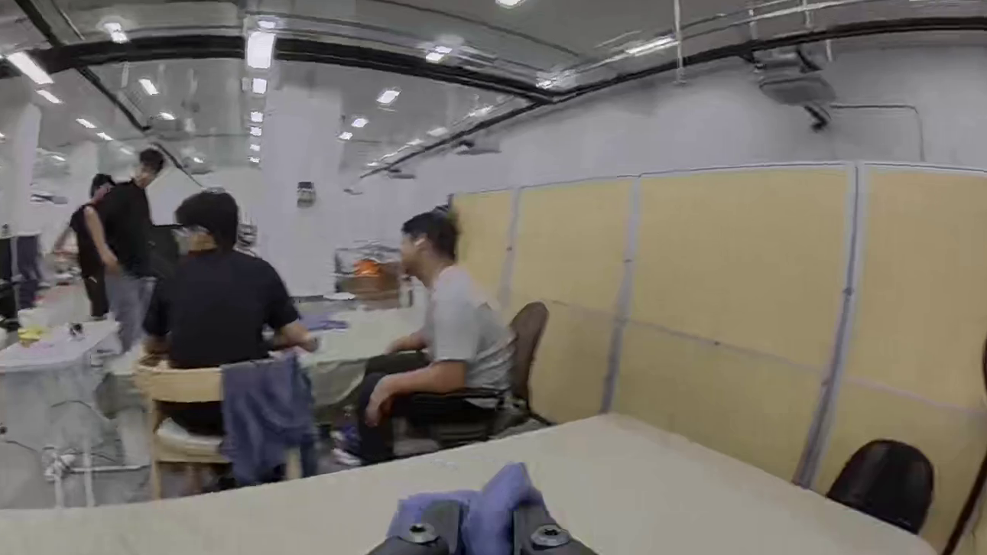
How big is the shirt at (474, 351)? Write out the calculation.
Real size: about 44.8 cm
Endpoints: (430, 290), (502, 389)
Size in the image = sqrt((502 - 430)^2 + (389 - 290)^2) = 122 px
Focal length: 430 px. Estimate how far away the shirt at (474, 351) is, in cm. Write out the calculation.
Distance = focal length * real size / size in the image = 430 * 44.8 / 122 = 157.9 cm
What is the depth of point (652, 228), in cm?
177.8
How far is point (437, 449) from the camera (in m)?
1.546
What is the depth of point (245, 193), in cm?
609.3
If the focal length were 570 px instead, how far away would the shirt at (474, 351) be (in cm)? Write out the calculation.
Distance = focal length * real size / size in the image = 570 * 44.8 / 122 = 209.3 cm
